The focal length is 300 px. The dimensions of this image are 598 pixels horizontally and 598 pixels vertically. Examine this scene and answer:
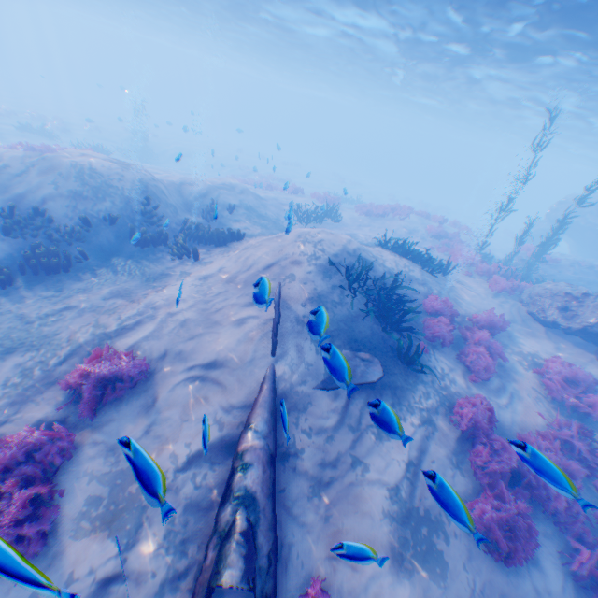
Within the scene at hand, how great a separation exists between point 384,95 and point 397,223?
33081mm

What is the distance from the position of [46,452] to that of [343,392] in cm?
558

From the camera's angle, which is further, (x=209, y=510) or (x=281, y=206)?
(x=281, y=206)

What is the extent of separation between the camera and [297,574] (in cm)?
471

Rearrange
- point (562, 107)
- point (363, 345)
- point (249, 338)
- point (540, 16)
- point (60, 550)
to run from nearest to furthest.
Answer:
point (60, 550), point (249, 338), point (363, 345), point (540, 16), point (562, 107)

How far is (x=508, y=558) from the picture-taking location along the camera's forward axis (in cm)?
576

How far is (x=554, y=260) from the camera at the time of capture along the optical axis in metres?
19.6

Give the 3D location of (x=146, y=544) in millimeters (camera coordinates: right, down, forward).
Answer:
(-2347, 3768, 4594)

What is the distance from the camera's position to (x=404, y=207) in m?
24.8

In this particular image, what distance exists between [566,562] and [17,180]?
17905 mm

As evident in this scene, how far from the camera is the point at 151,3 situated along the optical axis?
1196 inches

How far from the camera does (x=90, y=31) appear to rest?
260ft

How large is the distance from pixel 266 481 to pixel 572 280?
857 inches

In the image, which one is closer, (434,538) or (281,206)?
(434,538)

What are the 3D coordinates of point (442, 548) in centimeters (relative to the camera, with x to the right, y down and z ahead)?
(267, 463, 556)

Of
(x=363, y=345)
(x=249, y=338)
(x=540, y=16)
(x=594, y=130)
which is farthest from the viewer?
(x=594, y=130)

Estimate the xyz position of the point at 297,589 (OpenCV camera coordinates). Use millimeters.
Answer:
(-21, 4450, 4586)

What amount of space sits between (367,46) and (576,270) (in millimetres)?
22445

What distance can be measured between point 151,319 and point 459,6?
1917cm

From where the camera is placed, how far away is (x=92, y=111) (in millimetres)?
44812

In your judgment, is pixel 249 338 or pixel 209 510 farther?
pixel 249 338

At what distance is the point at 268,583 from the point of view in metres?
4.24

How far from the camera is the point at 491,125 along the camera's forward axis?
42.4 m
